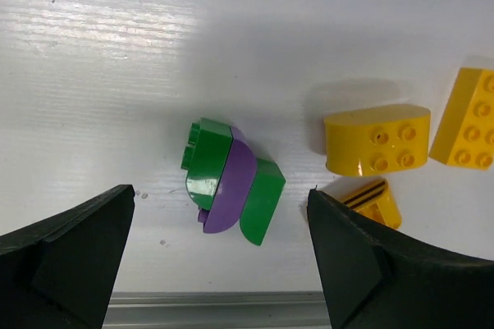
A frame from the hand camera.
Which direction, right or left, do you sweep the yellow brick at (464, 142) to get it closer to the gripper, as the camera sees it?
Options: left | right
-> left
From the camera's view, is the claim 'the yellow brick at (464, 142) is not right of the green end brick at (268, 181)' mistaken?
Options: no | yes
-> yes
